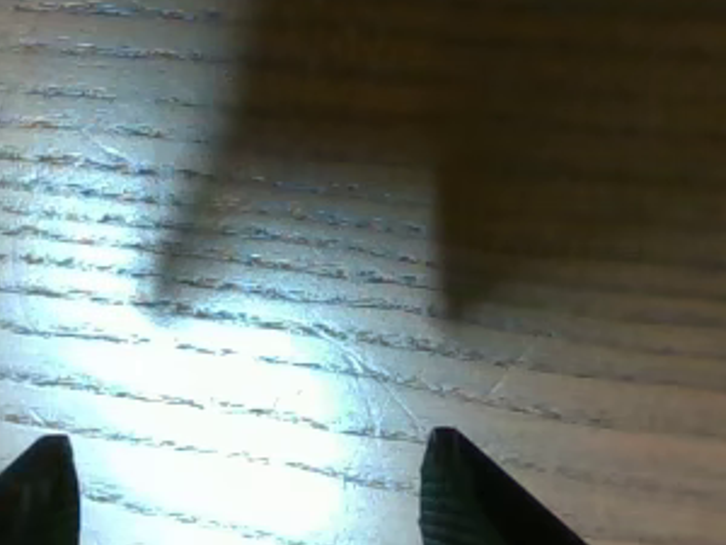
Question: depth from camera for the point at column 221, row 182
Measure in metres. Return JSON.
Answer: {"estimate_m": 0.104}

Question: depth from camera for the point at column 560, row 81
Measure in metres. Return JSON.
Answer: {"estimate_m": 0.100}

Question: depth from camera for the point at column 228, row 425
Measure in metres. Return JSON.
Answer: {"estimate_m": 0.120}

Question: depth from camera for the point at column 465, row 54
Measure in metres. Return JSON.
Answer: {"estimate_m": 0.098}

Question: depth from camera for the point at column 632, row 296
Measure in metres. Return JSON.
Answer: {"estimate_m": 0.113}

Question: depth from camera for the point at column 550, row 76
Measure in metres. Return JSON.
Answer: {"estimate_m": 0.100}

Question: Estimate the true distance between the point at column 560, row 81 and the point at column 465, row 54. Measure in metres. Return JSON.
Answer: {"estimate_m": 0.012}

